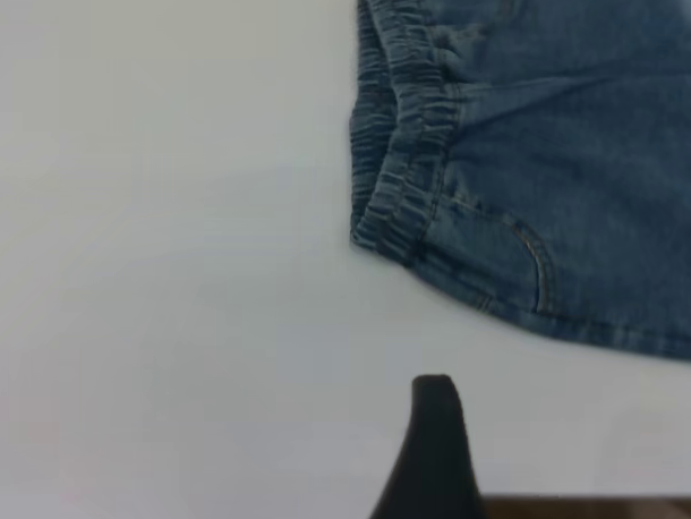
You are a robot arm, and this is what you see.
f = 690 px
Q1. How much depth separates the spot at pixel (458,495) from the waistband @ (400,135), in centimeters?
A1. 36.3cm behind.

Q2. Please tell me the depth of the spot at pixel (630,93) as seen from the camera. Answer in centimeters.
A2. 44.4cm from the camera.

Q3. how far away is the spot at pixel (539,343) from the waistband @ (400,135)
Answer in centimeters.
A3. Close to 15.8cm.

